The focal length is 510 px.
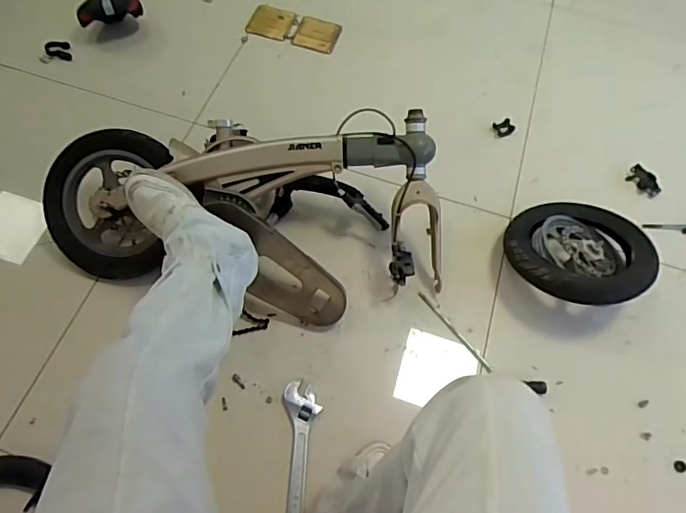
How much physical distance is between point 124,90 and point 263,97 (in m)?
0.398

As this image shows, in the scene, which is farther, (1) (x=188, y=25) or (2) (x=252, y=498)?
(1) (x=188, y=25)

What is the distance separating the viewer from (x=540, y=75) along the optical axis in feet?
4.609

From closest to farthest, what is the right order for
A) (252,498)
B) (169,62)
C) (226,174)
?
(252,498) → (226,174) → (169,62)

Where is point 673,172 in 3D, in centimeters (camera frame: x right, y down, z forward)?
(79.3, -20.2, 124.1)

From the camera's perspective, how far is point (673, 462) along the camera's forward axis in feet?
3.123

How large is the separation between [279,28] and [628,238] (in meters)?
1.048

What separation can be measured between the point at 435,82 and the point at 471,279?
0.512 m

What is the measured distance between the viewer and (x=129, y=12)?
135.4 cm

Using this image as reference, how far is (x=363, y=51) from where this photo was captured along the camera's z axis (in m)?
1.368

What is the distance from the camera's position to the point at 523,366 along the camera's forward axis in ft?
3.356

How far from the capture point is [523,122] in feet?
4.312

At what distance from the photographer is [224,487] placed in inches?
34.86

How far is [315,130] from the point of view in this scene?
3.875ft

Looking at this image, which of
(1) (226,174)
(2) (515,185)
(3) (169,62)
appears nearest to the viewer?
(1) (226,174)

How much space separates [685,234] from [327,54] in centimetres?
98.5

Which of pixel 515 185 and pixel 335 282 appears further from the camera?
pixel 515 185

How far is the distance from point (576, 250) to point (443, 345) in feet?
1.105

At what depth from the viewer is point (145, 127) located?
1.275 metres

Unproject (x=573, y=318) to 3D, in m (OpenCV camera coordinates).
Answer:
(0.477, 0.127, 1.073)

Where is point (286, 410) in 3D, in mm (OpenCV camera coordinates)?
(-103, 281, 940)

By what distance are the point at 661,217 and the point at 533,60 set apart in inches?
21.36

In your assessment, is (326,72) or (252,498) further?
(326,72)
